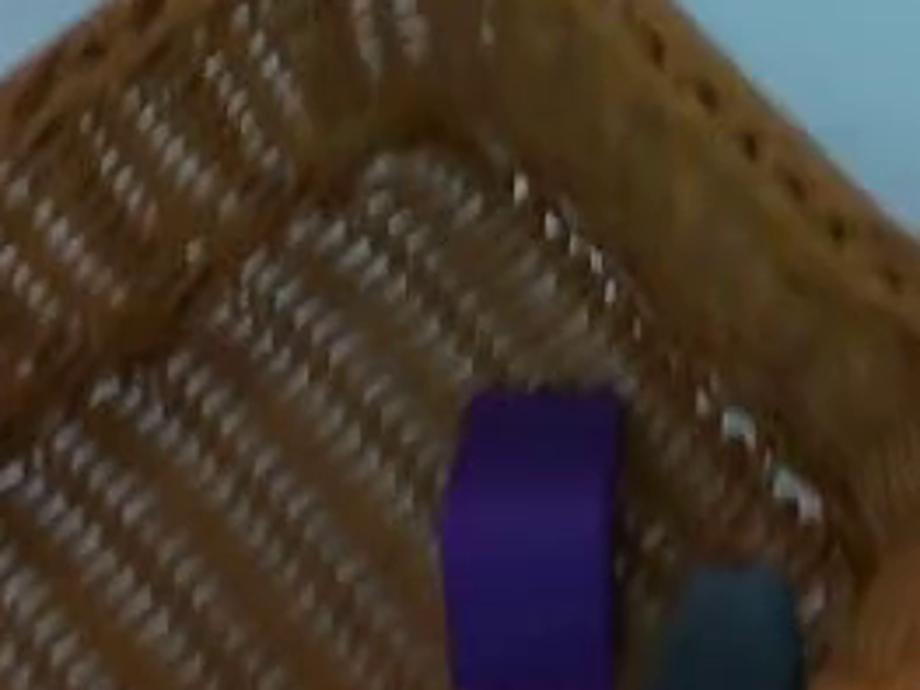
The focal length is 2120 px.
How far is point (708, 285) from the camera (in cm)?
51.4
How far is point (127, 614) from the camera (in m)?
0.519
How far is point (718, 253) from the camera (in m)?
0.497
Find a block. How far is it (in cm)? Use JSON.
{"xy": [529, 516], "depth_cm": 47.5}
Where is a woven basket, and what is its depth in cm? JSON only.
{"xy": [397, 148], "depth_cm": 57.0}
